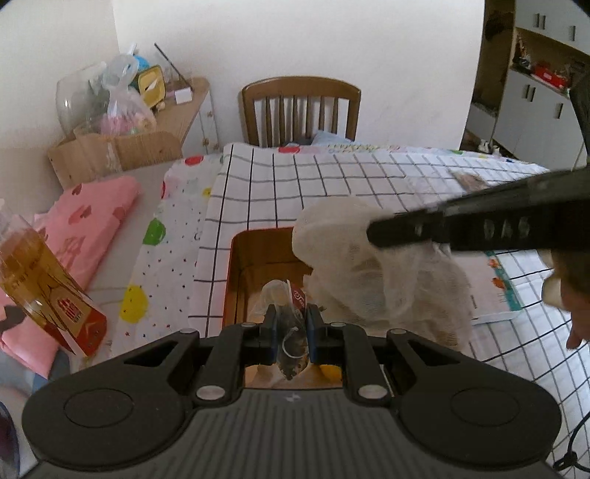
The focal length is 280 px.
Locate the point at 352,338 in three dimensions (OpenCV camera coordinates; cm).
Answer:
(2.0, 3.2, 8.8)

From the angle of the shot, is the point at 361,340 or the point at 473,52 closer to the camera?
the point at 361,340

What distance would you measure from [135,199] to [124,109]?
0.258 m

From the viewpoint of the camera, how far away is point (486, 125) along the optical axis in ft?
6.872

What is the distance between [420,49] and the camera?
34.87 inches

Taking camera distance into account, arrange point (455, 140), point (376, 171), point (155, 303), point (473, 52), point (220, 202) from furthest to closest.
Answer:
1. point (455, 140)
2. point (473, 52)
3. point (376, 171)
4. point (220, 202)
5. point (155, 303)

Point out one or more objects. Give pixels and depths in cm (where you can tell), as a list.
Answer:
- folded pink cloth (92, 220): 35.1 cm
- open wooden box (243, 265)
- small clear packet (291, 331)
- amber bottle (33, 272)
- bunched white gauze cloth (368, 265)
- grid-checked cloth (332, 177): 43.9 cm

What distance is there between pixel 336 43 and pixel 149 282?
107.4cm

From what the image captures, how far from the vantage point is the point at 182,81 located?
0.811 m

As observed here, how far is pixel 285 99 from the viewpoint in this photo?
3.241ft

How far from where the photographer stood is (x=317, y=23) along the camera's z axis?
31.49 inches

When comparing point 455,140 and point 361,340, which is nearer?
point 361,340

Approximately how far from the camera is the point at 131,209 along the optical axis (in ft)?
1.295

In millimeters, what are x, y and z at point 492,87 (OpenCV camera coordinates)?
(2103, -1656, 1961)

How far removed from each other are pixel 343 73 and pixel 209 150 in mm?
637

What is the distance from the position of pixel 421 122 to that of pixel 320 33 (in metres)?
0.655

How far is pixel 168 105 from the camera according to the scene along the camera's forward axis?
0.728 m

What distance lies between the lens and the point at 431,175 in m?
0.450
